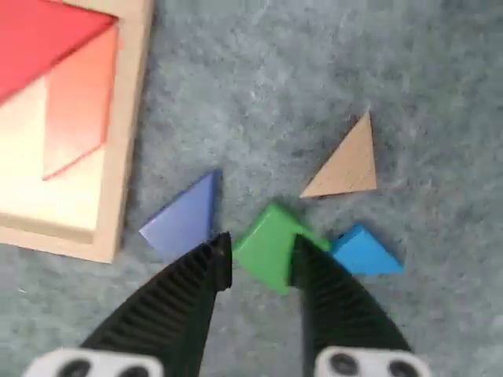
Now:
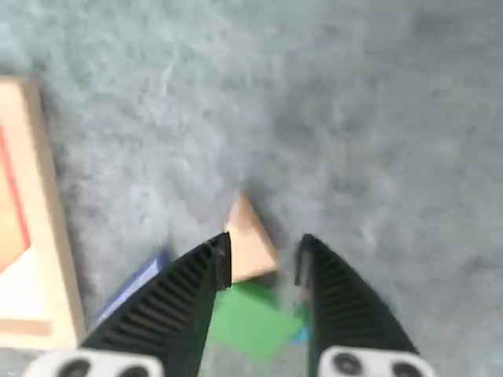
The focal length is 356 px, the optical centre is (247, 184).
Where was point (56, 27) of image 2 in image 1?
out of view
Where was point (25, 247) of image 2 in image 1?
[99, 145]
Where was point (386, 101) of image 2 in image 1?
[417, 63]
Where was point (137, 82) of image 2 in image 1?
[233, 15]
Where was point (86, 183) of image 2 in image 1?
[164, 98]
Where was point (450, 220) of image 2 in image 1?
[450, 171]
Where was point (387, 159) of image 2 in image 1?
[411, 111]
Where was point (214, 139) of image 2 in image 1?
[282, 74]
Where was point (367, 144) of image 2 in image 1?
[398, 96]
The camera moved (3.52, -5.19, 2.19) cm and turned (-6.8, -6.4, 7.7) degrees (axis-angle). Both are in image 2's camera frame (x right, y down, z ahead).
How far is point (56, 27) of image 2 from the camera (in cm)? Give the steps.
Match in image 1: out of view, so can't triangulate
Estimated depth ~ 10.8 cm
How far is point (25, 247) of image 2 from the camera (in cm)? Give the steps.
Match in image 1: (99, 145)
Lens distortion: small
With the camera's turn undone = (99, 145) rotated by (6.8, 6.4, -7.7) degrees = (135, 121)
Disparity in y = 121 - 247 = -126 px
Pixels from centre = 121 - 184 = -63 px
Depth = (focal length * move down - pixels from centre * move ahead) / disparity = (356 * (-5.19) - (-63) * 2.19) / (-126) = (-1847.64 - (-137.97)) / (-126) = -1709.67 / (-126) = 13.6 cm
